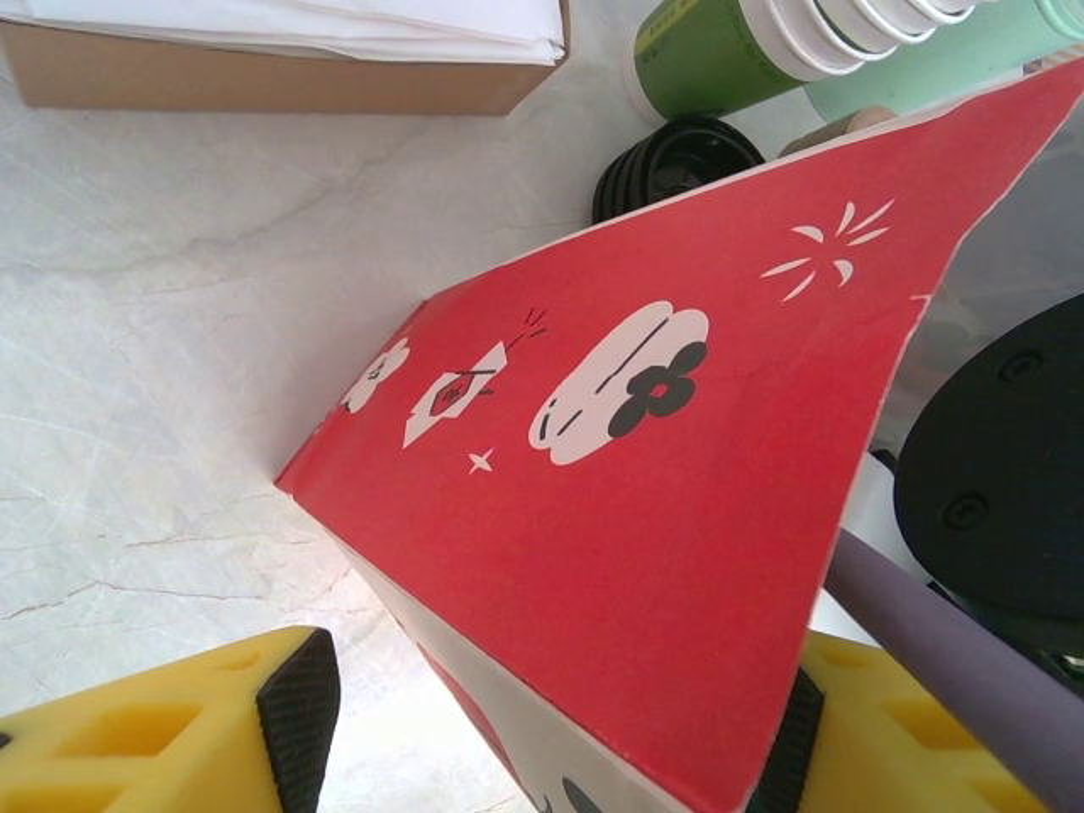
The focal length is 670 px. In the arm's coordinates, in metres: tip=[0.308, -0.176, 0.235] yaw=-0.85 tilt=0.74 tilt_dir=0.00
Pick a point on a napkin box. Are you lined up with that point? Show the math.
Napkin box: at (61, 68)
Where the gripper would land if lowered straight down: (268, 526)
Error right in the picture ≈ -0.074 m
Error up in the picture ≈ 0.158 m
Picture right, in the arm's axes = (cos(yaw), sin(yaw)) = (cos(-0.85), sin(-0.85)) = (0.660, -0.751)
Picture up, in the arm's axes = (-sin(yaw), cos(yaw)) = (0.751, 0.660)
Move = error right * picture right + error up * picture up = -0.074 * (0.660, -0.751) + 0.158 * (0.751, 0.660) = (0.070, 0.160) m
Goal = tip + move = (0.308, -0.176) + (0.070, 0.160) = (0.378, -0.016) m
Length of the move = sqrt(0.070^2 + 0.160^2) = 0.175 m
Lined up (within 0.02 m)? 0.175 >= 0.02, so no
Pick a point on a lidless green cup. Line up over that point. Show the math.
Lidless green cup: at (713, 58)
Where the gripper would land if lowered straight down: (268, 526)
Error right in the picture ≈ 0.186 m
Error up in the picture ≈ 0.221 m
Picture right, in the arm's axes = (cos(yaw), sin(yaw)) = (cos(-0.85), sin(-0.85)) = (0.660, -0.751)
Picture up, in the arm's axes = (-sin(yaw), cos(yaw)) = (0.751, 0.660)
Move = error right * picture right + error up * picture up = 0.186 * (0.660, -0.751) + 0.221 * (0.751, 0.660) = (0.289, 0.006) m
Goal = tip + move = (0.308, -0.176) + (0.289, 0.006) = (0.597, -0.170) m
Length of the move = sqrt(0.289^2 + 0.006^2) = 0.289 m
Lined up before moving (within 0.02 m)? 0.289 >= 0.02, so no
